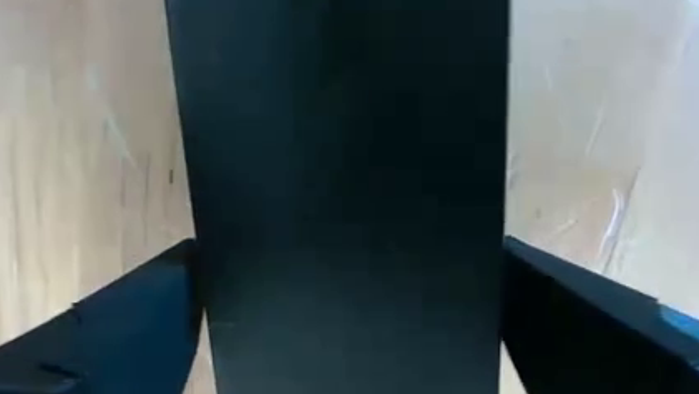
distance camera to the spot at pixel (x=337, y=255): 9.3 cm
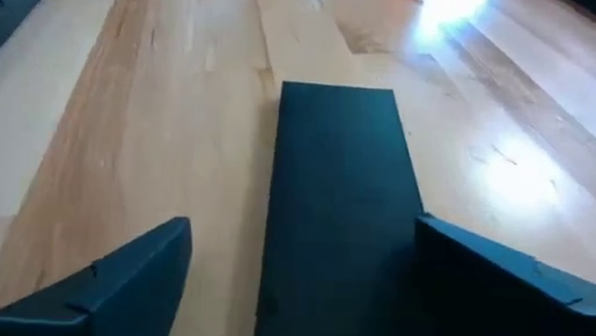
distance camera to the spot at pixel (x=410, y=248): 11.9 cm
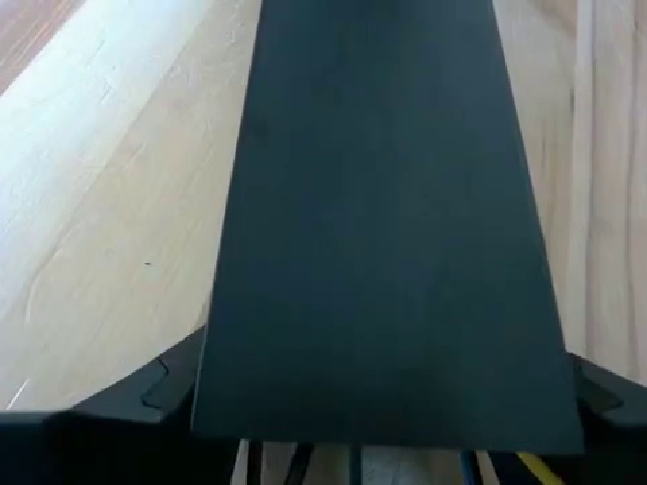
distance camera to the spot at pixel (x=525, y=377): 6.2 cm
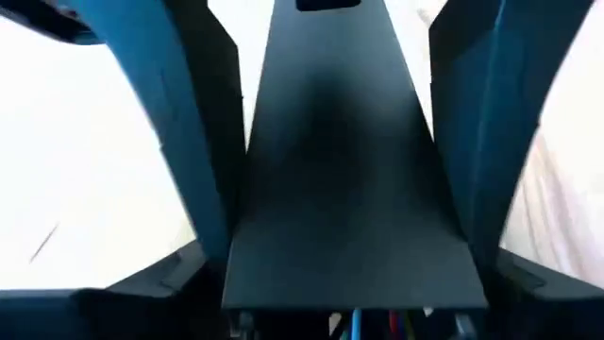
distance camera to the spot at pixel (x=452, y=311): 6.0 cm
